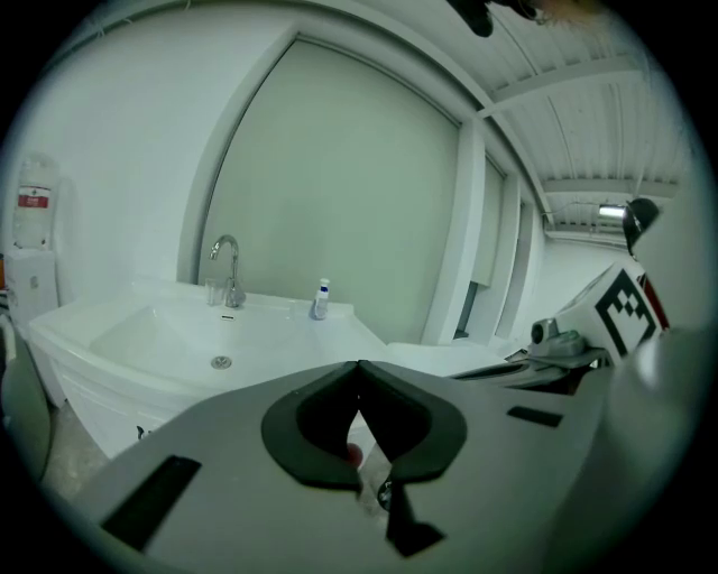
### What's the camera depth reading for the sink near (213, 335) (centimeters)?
Around 45.1 centimeters.

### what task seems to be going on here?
unclear, the gripper is just near a sink

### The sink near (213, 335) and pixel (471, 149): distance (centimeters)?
About 197.1 centimeters apart.

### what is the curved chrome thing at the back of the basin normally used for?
running water

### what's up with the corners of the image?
they're blacked out by the fisheye lens

